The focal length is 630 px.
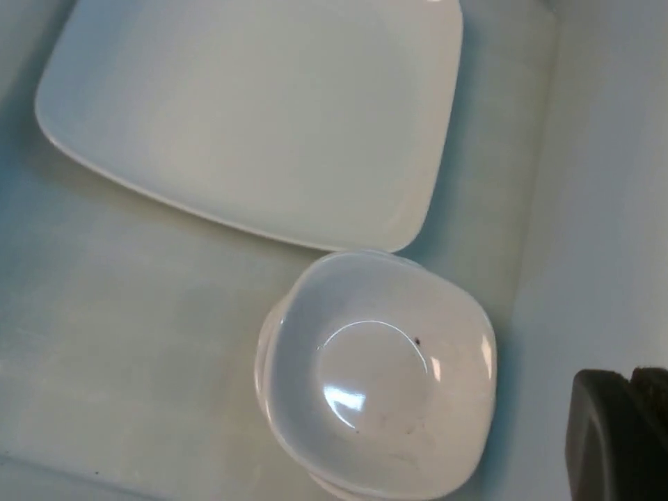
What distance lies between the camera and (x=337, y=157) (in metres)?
0.401

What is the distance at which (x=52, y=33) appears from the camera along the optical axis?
384mm

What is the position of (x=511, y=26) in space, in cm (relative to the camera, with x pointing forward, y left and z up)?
(49.7, -14.1, 17.9)

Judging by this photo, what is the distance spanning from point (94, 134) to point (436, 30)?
9.50 inches

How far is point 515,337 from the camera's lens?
395 mm

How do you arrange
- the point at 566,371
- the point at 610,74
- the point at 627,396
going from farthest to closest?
the point at 610,74 > the point at 566,371 > the point at 627,396

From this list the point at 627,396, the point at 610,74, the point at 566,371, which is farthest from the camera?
the point at 610,74

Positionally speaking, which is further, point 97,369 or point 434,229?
point 434,229

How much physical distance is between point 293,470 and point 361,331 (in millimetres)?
83

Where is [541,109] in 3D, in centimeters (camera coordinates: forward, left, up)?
(47.5, -16.0, 10.8)

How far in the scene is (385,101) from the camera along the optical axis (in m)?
0.424

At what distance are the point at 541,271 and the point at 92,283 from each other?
0.869 ft

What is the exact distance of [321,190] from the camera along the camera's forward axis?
389mm

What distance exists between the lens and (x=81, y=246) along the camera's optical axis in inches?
13.87

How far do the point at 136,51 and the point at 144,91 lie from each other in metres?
0.026

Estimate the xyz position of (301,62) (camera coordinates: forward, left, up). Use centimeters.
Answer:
(41.8, 2.1, 12.4)

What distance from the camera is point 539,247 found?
15.97 inches

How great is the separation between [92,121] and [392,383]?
222mm

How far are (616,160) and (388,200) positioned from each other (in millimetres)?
137

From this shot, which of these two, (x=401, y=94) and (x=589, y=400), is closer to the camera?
(x=589, y=400)

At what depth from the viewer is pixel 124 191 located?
36.8 cm

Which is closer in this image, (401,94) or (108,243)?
(108,243)

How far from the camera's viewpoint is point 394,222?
1.270 feet
